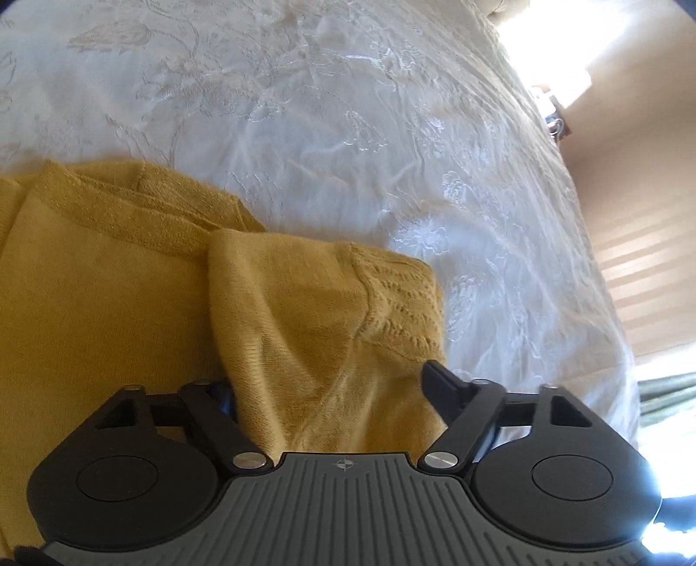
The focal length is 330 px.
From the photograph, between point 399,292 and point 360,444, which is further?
point 399,292

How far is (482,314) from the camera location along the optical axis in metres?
0.275

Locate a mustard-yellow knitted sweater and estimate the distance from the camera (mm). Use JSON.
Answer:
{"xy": [108, 304], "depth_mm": 104}

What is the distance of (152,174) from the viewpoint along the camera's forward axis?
4.75 inches

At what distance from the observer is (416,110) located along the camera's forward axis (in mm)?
306

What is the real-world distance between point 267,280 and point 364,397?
0.064 m

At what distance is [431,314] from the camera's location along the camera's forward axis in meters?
0.166

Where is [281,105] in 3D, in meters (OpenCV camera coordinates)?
(-0.042, -0.123, 0.185)

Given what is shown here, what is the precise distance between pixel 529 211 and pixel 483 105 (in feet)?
0.774

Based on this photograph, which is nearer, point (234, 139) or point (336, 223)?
point (234, 139)

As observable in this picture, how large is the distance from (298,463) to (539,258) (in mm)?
488

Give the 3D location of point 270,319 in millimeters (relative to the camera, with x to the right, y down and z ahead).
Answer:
(-28, 11, 120)

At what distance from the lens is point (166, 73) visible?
136 mm

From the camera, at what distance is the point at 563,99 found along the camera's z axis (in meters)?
1.176

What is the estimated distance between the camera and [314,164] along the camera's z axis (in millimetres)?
191

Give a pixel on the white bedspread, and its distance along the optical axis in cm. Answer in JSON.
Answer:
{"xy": [348, 130], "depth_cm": 22.0}

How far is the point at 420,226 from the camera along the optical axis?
0.240 metres

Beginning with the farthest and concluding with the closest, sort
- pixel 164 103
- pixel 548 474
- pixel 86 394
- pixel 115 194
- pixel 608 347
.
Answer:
pixel 608 347
pixel 164 103
pixel 115 194
pixel 86 394
pixel 548 474

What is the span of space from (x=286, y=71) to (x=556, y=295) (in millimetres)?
490
